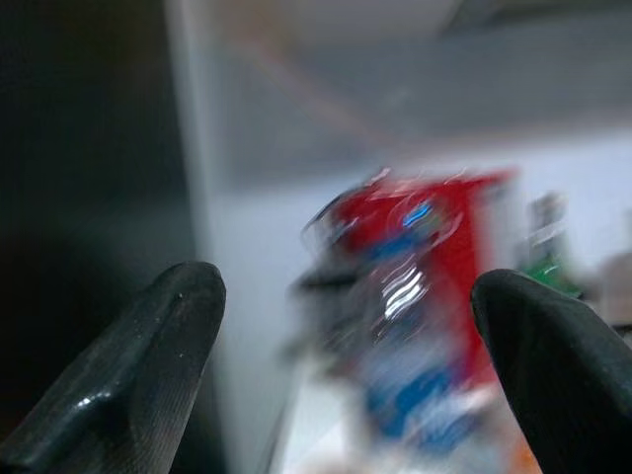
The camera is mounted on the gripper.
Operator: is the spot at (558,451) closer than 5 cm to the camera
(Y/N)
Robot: N
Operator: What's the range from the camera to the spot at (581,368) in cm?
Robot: Somewhere near 6.3 cm.
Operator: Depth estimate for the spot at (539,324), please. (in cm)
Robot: Roughly 7.4 cm.
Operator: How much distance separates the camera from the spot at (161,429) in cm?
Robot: Its depth is about 6.8 cm.
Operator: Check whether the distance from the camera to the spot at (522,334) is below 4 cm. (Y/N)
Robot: N
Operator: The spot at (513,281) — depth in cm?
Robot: Its depth is about 8.7 cm.
